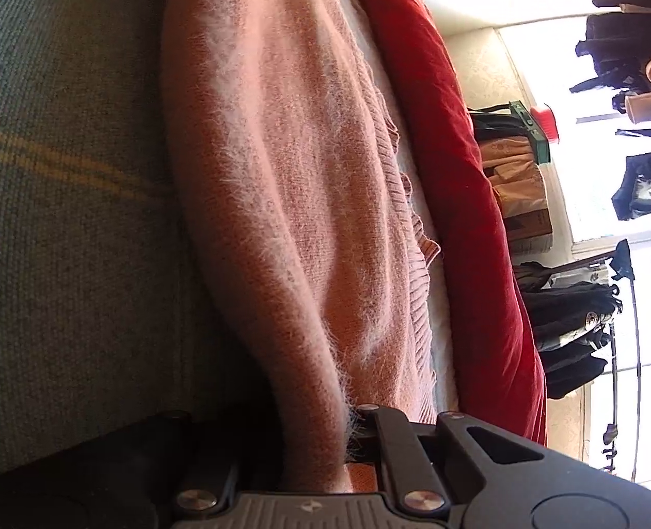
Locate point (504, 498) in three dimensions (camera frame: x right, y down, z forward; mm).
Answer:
(30, 37, 49)

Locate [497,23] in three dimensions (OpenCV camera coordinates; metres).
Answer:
(1.183, -1.682, 2.073)

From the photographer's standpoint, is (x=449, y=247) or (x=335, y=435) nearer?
(x=335, y=435)

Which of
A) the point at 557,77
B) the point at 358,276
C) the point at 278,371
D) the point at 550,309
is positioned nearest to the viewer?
the point at 278,371

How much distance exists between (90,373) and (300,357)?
0.049 metres

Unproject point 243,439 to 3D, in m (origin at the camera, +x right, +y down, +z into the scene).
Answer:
(-0.017, 0.037, 0.074)

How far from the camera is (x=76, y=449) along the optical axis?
0.062 metres

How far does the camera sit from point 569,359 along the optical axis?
1.523m

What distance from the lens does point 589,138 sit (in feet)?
6.068

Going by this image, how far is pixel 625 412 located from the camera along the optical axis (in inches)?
63.06

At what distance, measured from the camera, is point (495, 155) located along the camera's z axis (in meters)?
1.560

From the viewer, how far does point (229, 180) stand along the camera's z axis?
7.7 cm

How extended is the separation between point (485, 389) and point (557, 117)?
7.094ft

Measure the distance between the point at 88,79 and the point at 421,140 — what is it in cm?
52.7

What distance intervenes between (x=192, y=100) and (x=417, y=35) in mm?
617

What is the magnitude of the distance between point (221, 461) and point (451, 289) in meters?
0.523

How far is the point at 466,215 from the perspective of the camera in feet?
1.736

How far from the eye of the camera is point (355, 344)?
14.0cm

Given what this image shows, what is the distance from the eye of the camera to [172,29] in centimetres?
7.9

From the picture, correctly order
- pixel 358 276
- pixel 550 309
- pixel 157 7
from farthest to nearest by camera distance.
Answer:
pixel 550 309, pixel 358 276, pixel 157 7

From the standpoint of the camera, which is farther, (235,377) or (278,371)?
(235,377)

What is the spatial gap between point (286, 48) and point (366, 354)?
12.5cm

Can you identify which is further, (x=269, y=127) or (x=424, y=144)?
(x=424, y=144)
